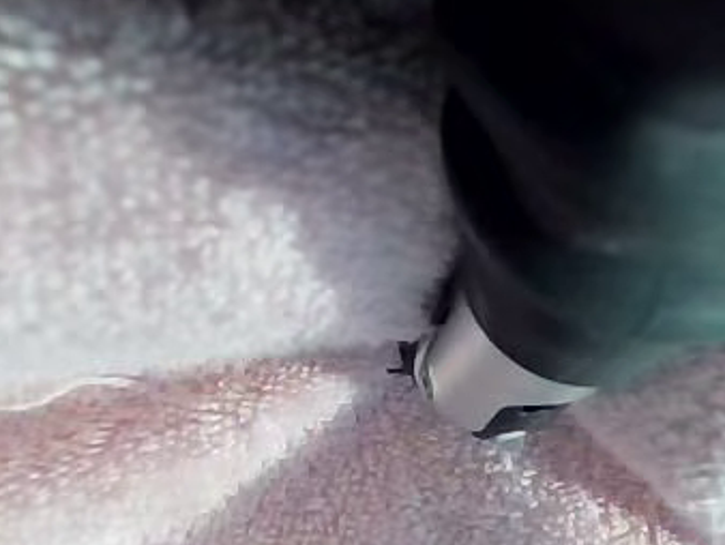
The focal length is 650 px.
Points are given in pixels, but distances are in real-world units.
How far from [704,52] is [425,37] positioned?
0.040 m

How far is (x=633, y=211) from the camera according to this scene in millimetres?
87

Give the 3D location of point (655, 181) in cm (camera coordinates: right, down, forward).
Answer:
(3.9, -1.2, 8.3)

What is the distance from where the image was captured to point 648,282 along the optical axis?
0.305 feet

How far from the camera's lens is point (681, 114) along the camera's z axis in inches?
2.98

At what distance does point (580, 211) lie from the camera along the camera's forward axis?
0.296 feet

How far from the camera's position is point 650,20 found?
7.1 centimetres

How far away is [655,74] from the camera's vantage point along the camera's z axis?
0.073 m

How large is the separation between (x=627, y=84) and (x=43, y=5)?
0.282 feet

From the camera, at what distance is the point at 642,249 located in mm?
92

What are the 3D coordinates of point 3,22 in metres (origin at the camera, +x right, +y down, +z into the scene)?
(-0.054, -0.038, 0.106)

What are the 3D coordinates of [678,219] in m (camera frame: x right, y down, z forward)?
(0.045, -0.008, 0.088)

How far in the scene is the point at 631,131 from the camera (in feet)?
0.259

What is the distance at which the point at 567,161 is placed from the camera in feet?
0.278
